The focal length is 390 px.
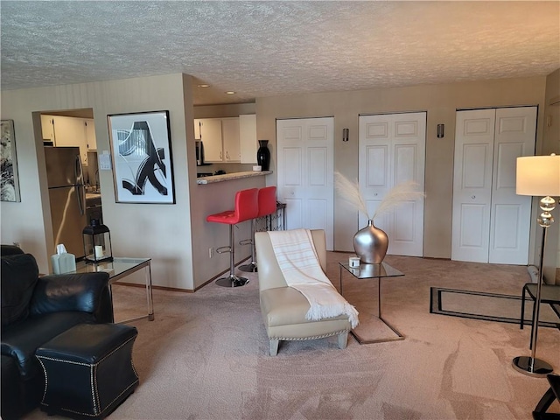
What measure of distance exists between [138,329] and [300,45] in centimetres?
268

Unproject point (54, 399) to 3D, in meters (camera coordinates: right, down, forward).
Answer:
(-1.26, 1.06, 2.20)

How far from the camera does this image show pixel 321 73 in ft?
13.8

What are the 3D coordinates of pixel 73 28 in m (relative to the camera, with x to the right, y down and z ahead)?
(-1.33, -1.17, 2.54)

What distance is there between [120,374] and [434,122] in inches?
181

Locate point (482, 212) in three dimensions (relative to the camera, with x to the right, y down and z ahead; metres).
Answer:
(2.62, 0.03, 5.09)

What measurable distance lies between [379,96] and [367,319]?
10.4ft

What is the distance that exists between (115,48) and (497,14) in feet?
8.80

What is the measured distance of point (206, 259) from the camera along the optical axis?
14.7ft

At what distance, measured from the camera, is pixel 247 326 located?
336 cm

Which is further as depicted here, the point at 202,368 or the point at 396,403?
the point at 202,368

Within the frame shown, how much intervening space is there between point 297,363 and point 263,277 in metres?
0.75

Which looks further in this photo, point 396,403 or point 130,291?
point 130,291

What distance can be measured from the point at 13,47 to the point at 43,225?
2654mm

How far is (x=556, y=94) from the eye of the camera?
4.22 metres

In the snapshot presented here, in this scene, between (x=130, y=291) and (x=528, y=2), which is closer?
(x=528, y=2)

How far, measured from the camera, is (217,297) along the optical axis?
408 cm

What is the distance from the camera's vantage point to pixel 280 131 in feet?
19.4

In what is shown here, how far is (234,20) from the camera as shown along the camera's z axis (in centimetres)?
245

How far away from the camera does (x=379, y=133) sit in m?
5.42

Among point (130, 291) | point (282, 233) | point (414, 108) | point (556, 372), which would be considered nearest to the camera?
point (556, 372)

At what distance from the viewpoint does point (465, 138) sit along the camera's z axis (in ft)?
16.6

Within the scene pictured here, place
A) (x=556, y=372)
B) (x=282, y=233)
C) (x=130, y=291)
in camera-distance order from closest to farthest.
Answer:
(x=556, y=372) → (x=282, y=233) → (x=130, y=291)
